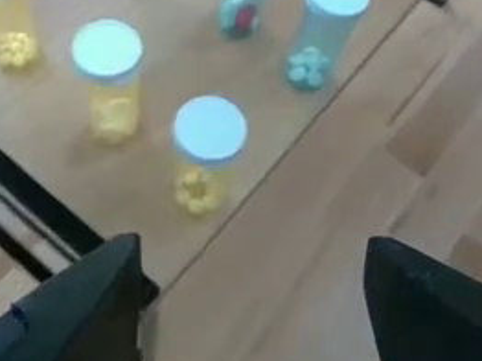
If a pointer landed on the yellow medicine bottle near column 105, row 45 when it was meant for the white cap near column 208, row 122, which direction would correct it, left or right? Format: JSON Answer: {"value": "right"}
If the white cap near column 208, row 122 slides right in the image, does the sideways gap between it and the yellow medicine bottle near column 105, row 45 get smaller? Format: JSON Answer: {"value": "no"}
Treating the image as a 2D array with row 0 at the bottom, is the white cap near column 208, row 122 in a higher-numbered row than the yellow medicine bottle near column 105, row 45? Format: JSON Answer: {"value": "no"}
